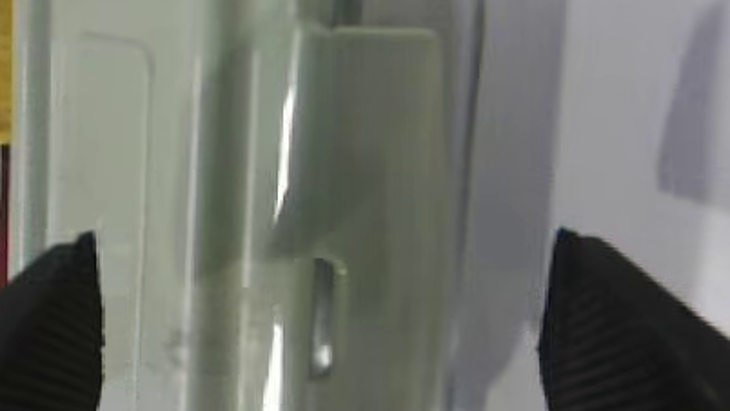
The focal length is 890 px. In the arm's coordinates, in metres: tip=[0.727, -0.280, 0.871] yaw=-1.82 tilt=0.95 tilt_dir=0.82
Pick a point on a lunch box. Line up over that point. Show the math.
Lunch box: at (251, 197)
Spot straight below the gripper: (366, 286)
Gap right in the picture ~ -0.012 m
Gap up in the picture ~ 0.012 m
Picture right, in the arm's axes = (cos(yaw), sin(yaw)) = (cos(-1.82), sin(-1.82)) = (-0.247, -0.969)
Picture up, in the arm's axes = (-sin(yaw), cos(yaw)) = (0.969, -0.247)
Move = gap right * picture right + gap up * picture up = -0.012 * (-0.247, -0.969) + 0.012 * (0.969, -0.247) = (0.015, 0.009) m
Goal = tip + move = (0.727, -0.280) + (0.015, 0.009) = (0.742, -0.271) m
Distance to move = sqrt(0.015**2 + 0.009**2) = 0.017 m
Lined up to begin with (within 0.02 m)? 0.017 < 0.02, so yes
